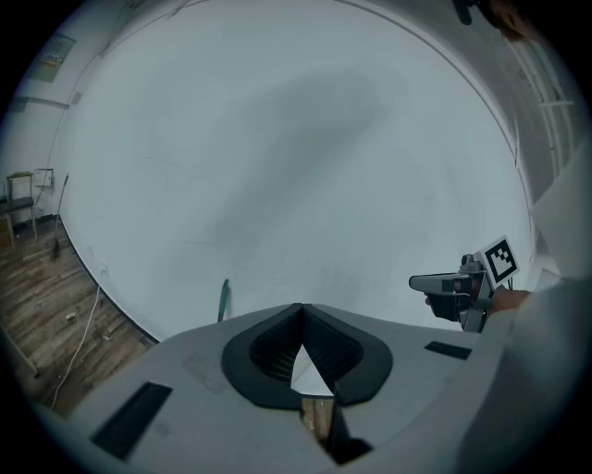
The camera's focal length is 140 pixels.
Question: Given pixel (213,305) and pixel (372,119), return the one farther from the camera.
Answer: pixel (213,305)

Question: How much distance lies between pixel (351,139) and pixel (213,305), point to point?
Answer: 0.671m

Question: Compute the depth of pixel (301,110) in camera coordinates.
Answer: 0.290m

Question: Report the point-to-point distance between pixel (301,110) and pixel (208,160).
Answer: 0.279m

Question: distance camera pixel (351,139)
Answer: 0.310m

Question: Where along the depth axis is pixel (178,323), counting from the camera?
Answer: 0.446m

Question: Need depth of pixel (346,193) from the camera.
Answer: 0.342m

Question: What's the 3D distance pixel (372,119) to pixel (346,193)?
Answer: 0.235m

